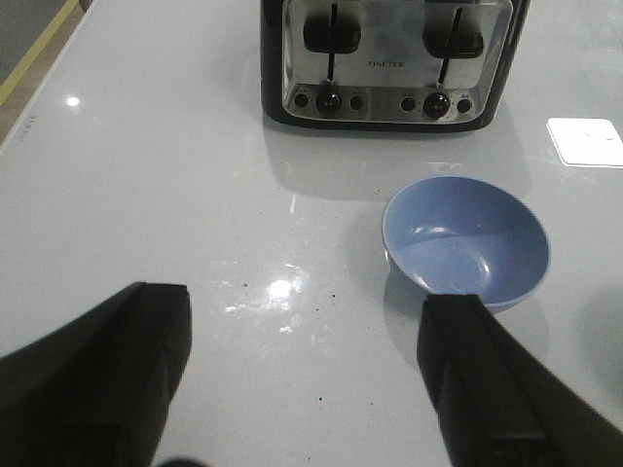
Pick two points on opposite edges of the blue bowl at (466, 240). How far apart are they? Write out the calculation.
Actual size ≈ 13.2 cm
Edge pixels: (384, 215), (549, 264)
Size in pixels = √((549 - 384)² + (264 - 215)²) = 172 px
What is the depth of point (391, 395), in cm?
36.0
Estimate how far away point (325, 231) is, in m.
0.46
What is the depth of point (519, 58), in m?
0.66
